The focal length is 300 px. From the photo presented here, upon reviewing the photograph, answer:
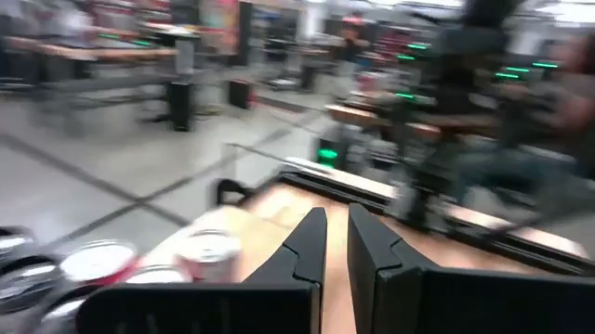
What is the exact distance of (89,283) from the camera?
255mm

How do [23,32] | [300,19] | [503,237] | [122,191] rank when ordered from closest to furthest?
[503,237]
[122,191]
[23,32]
[300,19]

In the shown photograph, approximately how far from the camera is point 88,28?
3.259 metres

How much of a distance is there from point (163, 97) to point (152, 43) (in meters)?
0.686

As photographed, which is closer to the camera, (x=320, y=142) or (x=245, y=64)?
(x=320, y=142)

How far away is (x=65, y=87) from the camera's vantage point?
9.668 ft

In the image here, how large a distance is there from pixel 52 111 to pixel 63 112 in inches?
10.75

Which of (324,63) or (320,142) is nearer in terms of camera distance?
(320,142)

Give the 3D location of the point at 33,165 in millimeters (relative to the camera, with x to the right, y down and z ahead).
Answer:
(-2191, -32, 2449)

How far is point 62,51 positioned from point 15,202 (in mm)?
1596

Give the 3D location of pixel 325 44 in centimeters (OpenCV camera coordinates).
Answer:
(49.3, -233.2, 557.4)

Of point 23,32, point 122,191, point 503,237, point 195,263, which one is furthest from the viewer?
point 23,32

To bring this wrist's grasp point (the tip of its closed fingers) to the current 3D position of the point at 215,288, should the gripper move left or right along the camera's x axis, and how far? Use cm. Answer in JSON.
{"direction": "left", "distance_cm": 2.0}

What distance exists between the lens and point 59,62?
287.1 cm

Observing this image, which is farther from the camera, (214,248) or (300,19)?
(300,19)

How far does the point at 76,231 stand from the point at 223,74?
15.347ft

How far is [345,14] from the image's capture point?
5.317 meters

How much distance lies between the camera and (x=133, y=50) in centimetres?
334.9

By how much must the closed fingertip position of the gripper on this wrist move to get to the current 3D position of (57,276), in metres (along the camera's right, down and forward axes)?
(-0.187, 0.060, 0.108)

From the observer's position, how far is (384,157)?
9.377 ft

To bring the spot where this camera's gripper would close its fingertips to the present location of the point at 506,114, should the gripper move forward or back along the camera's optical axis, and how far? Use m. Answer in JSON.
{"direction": "forward", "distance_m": 0.176}

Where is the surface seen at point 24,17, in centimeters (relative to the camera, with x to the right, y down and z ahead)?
(-279.2, -155.2, 303.9)

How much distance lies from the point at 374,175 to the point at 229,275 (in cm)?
251.3

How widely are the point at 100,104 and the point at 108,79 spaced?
0.360m

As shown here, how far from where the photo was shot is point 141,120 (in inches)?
151.12

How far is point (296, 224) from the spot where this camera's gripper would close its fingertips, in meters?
0.565

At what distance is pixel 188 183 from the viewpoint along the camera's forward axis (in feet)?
8.412
